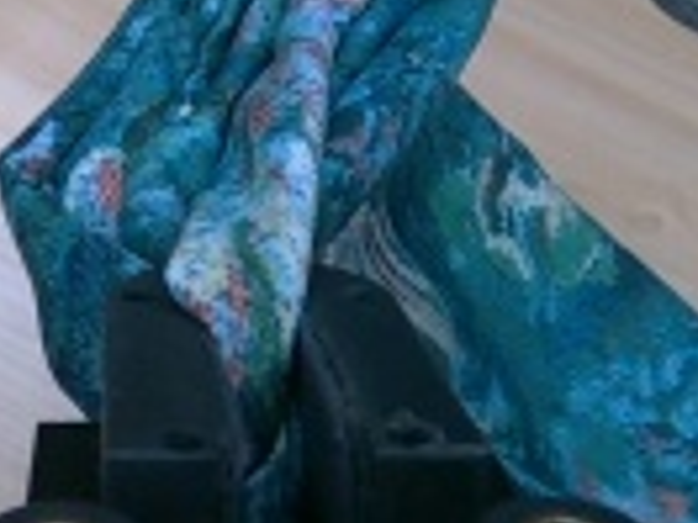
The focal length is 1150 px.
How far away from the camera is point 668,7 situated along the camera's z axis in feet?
1.205

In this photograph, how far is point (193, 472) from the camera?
0.242 feet

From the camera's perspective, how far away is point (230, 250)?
0.099 meters

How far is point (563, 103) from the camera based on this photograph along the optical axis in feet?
1.093

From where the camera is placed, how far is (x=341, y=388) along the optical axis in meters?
0.085

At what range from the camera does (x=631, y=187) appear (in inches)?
12.67

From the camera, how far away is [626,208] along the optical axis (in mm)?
318

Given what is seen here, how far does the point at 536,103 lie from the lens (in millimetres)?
331
